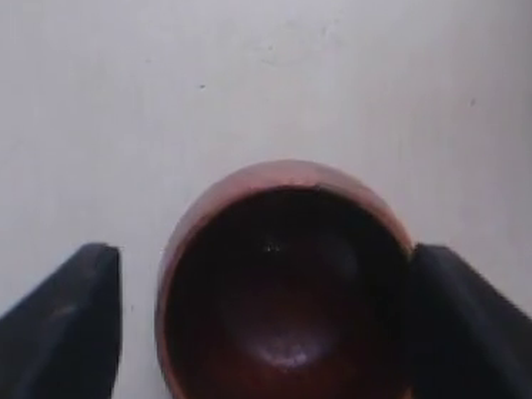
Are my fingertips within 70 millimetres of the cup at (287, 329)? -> No.
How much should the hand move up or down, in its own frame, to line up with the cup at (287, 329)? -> Down by 75 millimetres.
